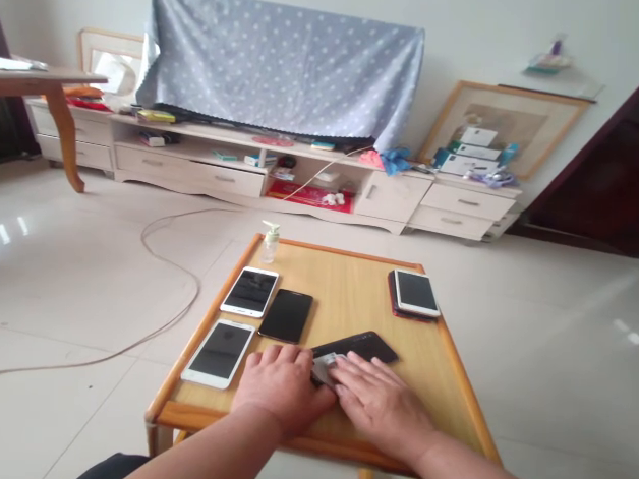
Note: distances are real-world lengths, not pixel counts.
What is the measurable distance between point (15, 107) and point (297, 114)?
1915mm

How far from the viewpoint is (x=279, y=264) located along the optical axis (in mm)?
718

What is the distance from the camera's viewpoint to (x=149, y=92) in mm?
1747

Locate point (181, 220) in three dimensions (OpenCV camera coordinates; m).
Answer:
(-0.757, -0.135, 1.685)

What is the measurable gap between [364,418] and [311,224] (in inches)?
61.18

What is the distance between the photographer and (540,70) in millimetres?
1739

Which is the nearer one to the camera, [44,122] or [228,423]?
[228,423]

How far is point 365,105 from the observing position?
1.711m

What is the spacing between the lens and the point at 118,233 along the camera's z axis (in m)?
1.552

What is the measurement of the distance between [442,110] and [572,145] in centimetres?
80.5

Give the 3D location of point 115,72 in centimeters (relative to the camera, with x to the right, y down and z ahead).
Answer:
(-220.8, -239.3, 323.0)

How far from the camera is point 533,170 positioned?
212.1 cm

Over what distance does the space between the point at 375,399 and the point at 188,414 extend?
22.9 centimetres

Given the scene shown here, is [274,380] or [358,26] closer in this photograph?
[274,380]

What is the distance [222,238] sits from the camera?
5.280ft

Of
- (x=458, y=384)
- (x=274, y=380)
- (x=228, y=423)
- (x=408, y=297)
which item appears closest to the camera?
(x=228, y=423)

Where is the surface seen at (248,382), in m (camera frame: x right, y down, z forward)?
(-0.093, 0.240, 0.410)

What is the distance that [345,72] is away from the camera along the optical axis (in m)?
1.622

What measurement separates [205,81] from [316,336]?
5.921 feet

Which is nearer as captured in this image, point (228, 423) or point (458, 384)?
point (228, 423)

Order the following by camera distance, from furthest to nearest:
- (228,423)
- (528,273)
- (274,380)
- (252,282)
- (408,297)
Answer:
1. (528,273)
2. (252,282)
3. (408,297)
4. (274,380)
5. (228,423)

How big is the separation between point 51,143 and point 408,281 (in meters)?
2.415

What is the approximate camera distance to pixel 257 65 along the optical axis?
1.594 meters
